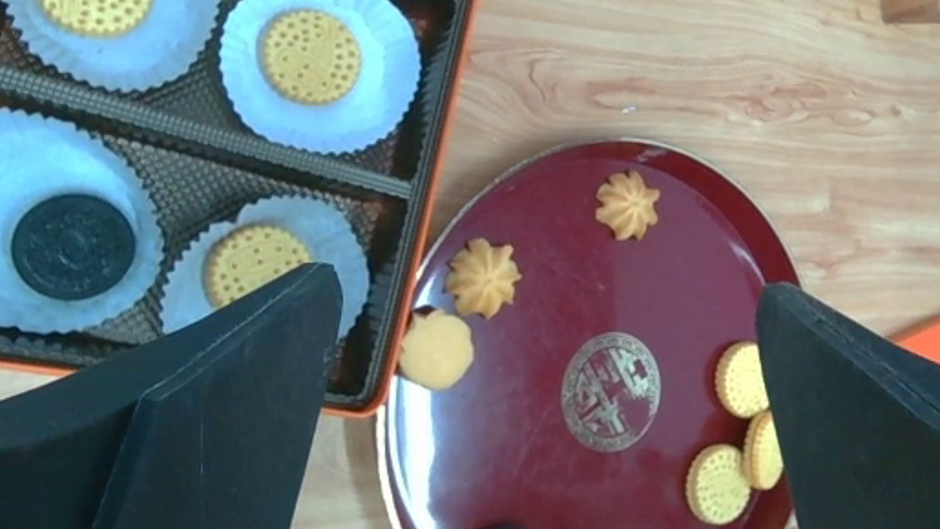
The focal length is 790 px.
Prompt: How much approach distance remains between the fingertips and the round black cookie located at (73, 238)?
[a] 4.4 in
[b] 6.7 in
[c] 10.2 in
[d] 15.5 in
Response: a

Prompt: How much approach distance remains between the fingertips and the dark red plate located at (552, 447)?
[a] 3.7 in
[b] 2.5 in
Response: a

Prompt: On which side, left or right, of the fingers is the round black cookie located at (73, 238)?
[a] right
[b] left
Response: b

